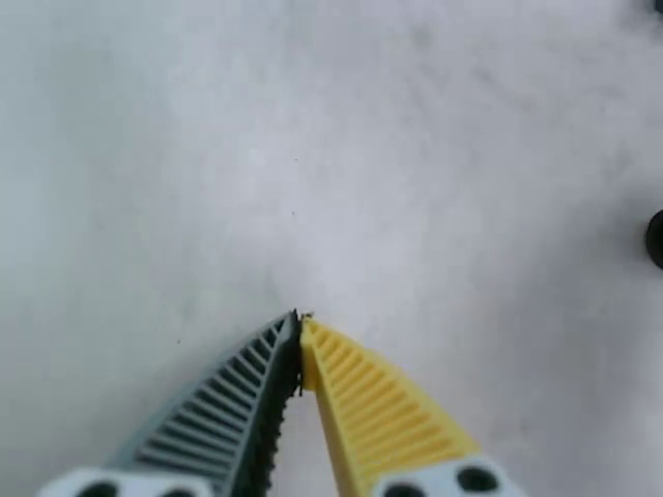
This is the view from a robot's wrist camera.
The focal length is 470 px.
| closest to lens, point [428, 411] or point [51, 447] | Point [428, 411] |
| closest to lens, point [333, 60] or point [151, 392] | Point [151, 392] |
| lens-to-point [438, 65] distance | 172 millimeters |
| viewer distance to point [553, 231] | 155 millimeters |
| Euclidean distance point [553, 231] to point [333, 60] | 99 millimeters |
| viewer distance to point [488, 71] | 170 millimeters |
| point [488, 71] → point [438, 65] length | 18 millimeters |
